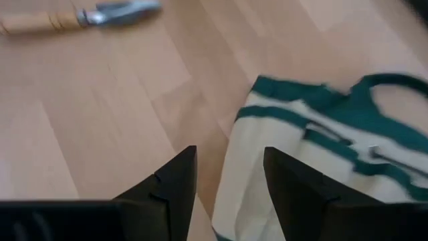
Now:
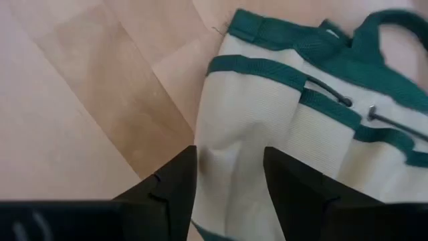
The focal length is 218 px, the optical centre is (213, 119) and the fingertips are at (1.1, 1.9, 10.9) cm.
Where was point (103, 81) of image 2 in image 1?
[186, 130]
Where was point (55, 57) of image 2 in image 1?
[160, 113]
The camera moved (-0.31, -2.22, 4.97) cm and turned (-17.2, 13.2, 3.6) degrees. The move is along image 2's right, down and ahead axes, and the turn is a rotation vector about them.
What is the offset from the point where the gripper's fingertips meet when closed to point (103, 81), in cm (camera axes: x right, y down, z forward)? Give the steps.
Same point in image 1: (186, 130)
Lens distortion: small
With the camera's turn undone = (186, 130) rotated by (17.2, -13.2, -3.6) degrees = (129, 65)
Disparity in x = 129 - 103 = 26 px
Pixels from centre = 129 - 213 = -84 px
Depth = (focal length * move right - pixels from centre * move ahead) / disparity = (218 * (-0.31) - (-84) * 4.97) / 26 = (-67.58 - (-417.48)) / 26 = 349.9 / 26 = 13.5 cm
Right of the camera = (x - centre x) * depth / focal length = (103 - 213) * 13.5 / 218 = -6.8 cm
Down from the camera = (y - centre y) * depth / focal length = (81 - 119) * 13.5 / 218 = -2.4 cm
From the fingertips = (right, down, depth) - fingertips = (-6.8, -2.4, 13.5) - (1.1, 1.9, 10.9) = (-7.9, -4.3, 2.6) cm
Is that point where the fingertips would close? no
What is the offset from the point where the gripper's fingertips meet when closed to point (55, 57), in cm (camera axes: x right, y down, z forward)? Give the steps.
Same point in image 1: (160, 113)
Lens distortion: small
With the camera's turn undone = (160, 113) rotated by (17.2, -13.2, -3.6) degrees = (95, 47)
Disparity in x = 95 - 55 = 40 px
Pixels from centre = 95 - 213 = -118 px
Depth = (focal length * move right - pixels from centre * move ahead) / disparity = (218 * (-0.31) - (-118) * 4.97) / 40 = (-67.58 - (-586.46)) / 40 = 518.88 / 40 = 13.0 cm
Right of the camera = (x - centre x) * depth / focal length = (55 - 213) * 13.0 / 218 = -9.4 cm
Down from the camera = (y - centre y) * depth / focal length = (57 - 119) * 13.0 / 218 = -3.7 cm
From the fingertips = (right, down, depth) - fingertips = (-9.4, -3.7, 13.0) - (1.1, 1.9, 10.9) = (-10.5, -5.6, 2.1) cm
Is that point where the fingertips would close? no
